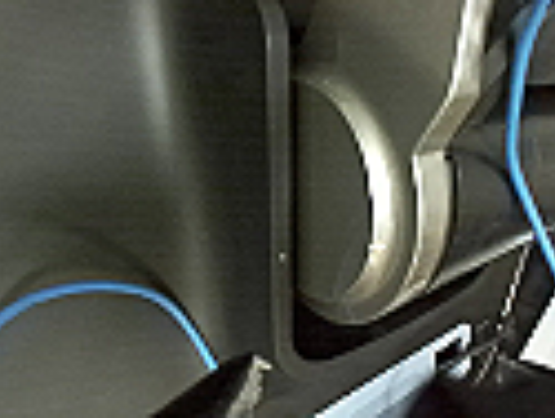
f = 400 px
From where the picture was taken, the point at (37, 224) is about 156 millimetres away.
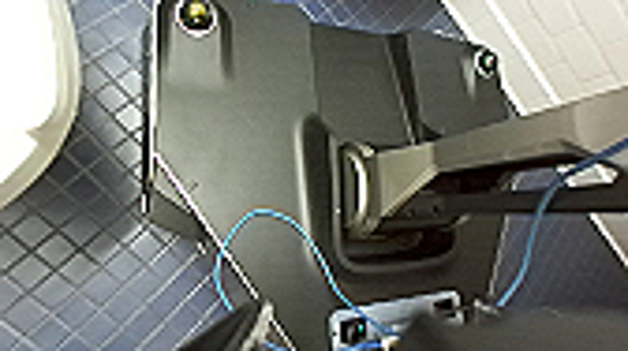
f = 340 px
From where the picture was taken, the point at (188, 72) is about 434 millimetres away.
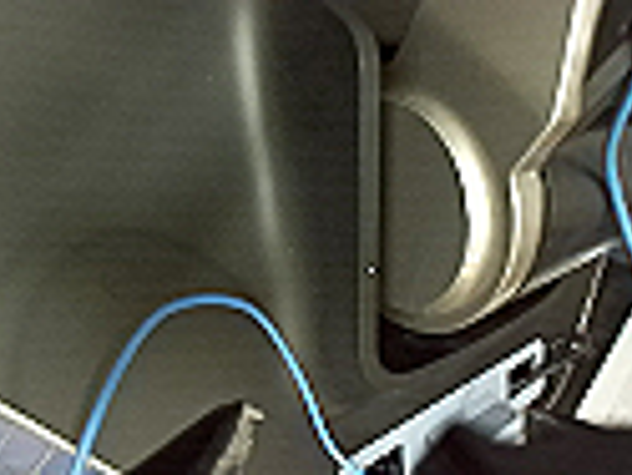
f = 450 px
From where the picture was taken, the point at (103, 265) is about 174 millimetres away.
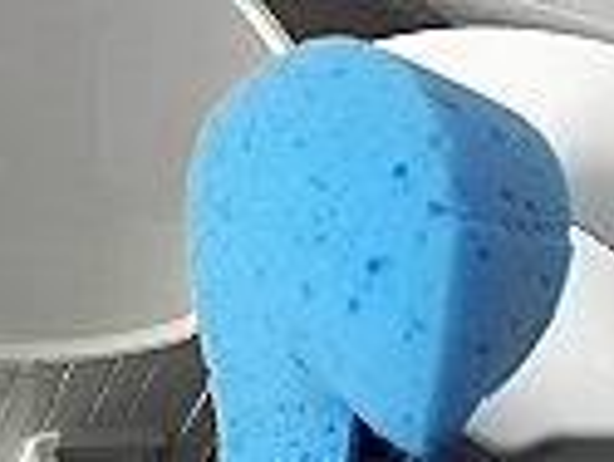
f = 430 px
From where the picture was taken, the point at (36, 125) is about 334 millimetres away.
